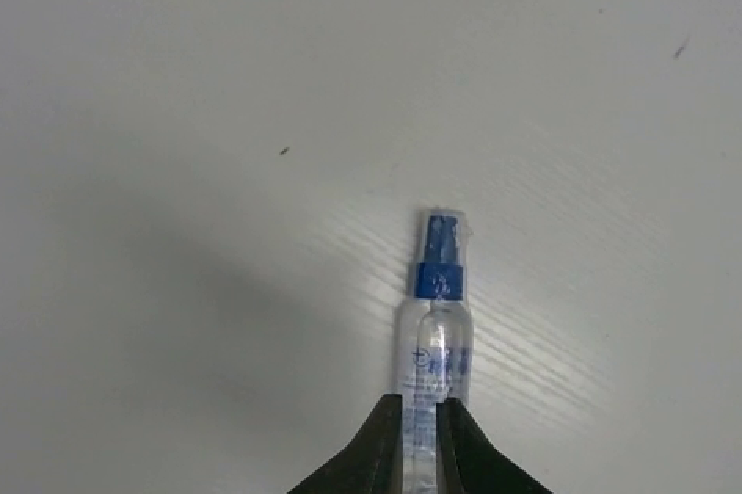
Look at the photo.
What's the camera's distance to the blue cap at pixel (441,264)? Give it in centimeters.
approx. 27.6 cm
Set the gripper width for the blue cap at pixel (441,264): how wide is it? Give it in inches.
approx. 0.7 in
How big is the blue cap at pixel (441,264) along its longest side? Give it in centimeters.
approx. 4.0 cm
